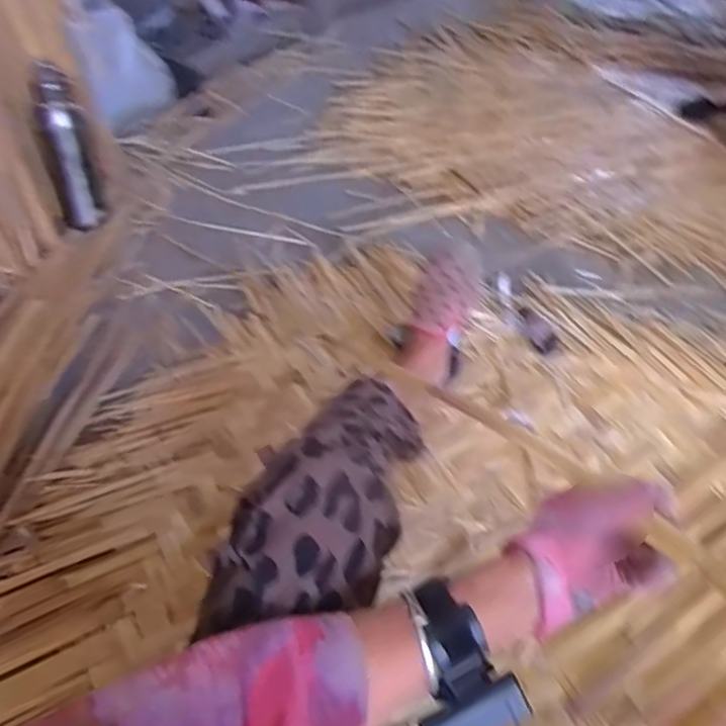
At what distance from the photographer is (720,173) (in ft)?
4.627

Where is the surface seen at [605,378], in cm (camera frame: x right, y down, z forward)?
(37.7, 2.4, 92.6)

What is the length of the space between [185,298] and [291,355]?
0.247m

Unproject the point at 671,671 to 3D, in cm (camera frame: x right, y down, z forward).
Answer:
(32.3, 32.3, 62.1)

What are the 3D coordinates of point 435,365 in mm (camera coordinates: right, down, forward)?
(99, 3, 811)

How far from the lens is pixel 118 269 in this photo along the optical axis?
989mm

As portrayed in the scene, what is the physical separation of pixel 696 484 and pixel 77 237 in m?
1.041

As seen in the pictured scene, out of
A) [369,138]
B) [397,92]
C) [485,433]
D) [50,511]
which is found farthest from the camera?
[397,92]

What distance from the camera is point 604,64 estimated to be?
1.819 m

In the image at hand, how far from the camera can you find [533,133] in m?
1.451

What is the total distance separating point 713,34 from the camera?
6.943 feet

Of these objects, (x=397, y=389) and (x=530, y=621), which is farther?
(x=397, y=389)

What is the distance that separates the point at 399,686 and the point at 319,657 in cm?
6.0

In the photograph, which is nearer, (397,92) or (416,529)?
(416,529)

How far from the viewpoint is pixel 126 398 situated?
2.738 ft

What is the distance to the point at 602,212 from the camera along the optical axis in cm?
120.6

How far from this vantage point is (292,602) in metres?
0.399

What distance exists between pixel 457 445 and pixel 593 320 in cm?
37.8

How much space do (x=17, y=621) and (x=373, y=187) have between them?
3.303ft

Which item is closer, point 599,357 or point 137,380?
point 137,380

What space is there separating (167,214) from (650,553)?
105.6cm

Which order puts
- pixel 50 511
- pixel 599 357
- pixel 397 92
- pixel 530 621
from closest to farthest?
pixel 530 621 < pixel 50 511 < pixel 599 357 < pixel 397 92

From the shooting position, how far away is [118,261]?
992mm
